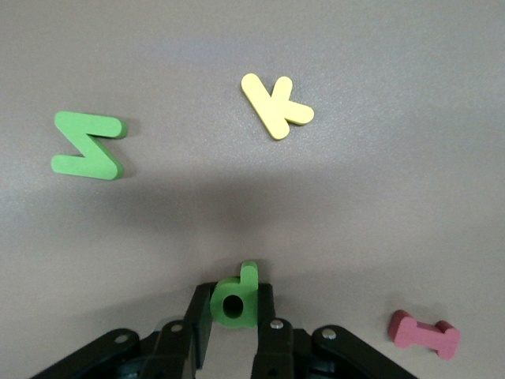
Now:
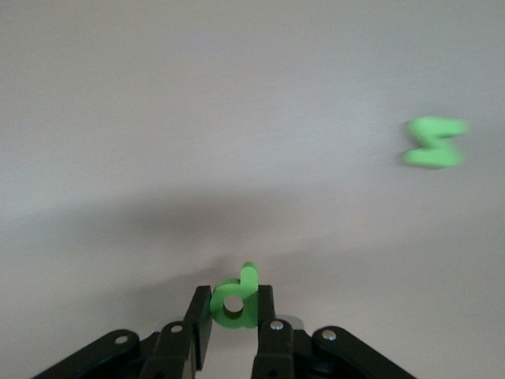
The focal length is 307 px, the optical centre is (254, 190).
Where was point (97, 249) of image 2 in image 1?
out of view
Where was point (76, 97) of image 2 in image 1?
out of view
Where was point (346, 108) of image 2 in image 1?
[38, 88]
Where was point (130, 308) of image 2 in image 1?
out of view
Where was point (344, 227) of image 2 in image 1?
[44, 246]
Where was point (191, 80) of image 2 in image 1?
out of view
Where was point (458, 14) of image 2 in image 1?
out of view
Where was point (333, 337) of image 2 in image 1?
on the gripper
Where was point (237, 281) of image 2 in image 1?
moved
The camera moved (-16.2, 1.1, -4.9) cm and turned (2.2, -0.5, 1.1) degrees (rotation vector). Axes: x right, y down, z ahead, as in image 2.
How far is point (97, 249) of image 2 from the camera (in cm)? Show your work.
Same point in image 1: out of view, so can't triangulate
Depth by eye ≈ 19.9 cm
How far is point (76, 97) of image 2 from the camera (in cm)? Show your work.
Same point in image 1: out of view, so can't triangulate
Depth by eye ≈ 19.4 cm
